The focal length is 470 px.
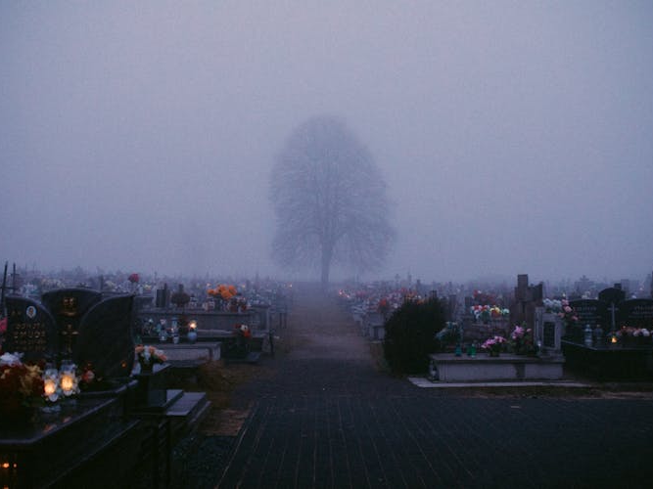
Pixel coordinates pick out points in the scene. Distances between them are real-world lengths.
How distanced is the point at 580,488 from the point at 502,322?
47.6 feet

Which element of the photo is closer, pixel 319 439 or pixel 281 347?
pixel 319 439

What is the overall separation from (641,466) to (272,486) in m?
4.43

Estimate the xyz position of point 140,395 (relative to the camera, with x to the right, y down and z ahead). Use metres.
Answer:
(-2.60, 2.12, 6.62)

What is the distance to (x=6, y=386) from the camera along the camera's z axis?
4286 mm

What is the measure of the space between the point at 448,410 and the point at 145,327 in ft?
34.9

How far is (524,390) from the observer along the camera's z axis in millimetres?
10466

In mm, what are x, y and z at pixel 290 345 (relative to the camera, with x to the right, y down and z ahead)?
(-1403, 3944, 18321)

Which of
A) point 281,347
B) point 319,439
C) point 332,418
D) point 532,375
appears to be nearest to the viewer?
point 319,439

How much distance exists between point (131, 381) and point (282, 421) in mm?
2495

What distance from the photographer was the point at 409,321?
12709 mm

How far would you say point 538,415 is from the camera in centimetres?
825

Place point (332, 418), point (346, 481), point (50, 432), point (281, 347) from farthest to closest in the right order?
1. point (281, 347)
2. point (332, 418)
3. point (346, 481)
4. point (50, 432)

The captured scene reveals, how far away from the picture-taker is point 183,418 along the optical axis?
22.9 feet

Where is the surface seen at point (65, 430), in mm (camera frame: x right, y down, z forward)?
(-2475, 1769, 4486)

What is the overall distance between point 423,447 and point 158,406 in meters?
3.79

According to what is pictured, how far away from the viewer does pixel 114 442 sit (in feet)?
17.6

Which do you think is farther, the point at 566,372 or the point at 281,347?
the point at 281,347

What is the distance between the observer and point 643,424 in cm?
757

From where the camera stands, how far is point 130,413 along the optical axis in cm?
642

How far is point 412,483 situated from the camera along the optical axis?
5.15m

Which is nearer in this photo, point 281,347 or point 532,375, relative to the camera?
point 532,375

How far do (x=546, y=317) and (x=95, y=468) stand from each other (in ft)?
37.6
